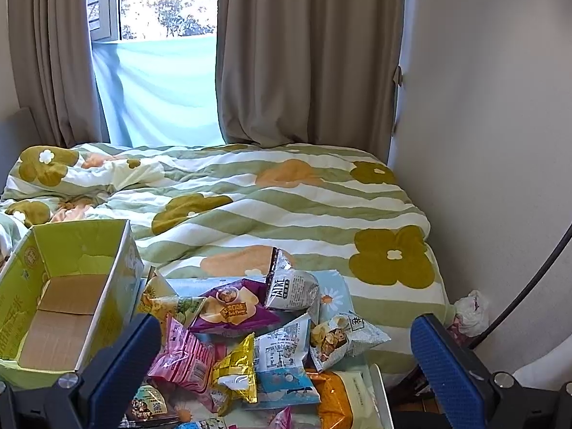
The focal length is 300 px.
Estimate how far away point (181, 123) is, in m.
1.60
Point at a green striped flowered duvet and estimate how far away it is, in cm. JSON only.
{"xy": [206, 212], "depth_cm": 93.7}
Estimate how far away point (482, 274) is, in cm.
83.6
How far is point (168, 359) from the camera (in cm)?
34.9
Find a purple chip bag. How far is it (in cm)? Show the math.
Pixel: (233, 310)
Edges: (222, 285), (238, 335)
Apparent size = sqrt((238 - 222)^2 + (335 - 285)^2) = 52 px
Physical size: about 8.1 cm
Depth = focal length * physical size / apparent size = 300 * 8.1 / 52 = 46.7 cm
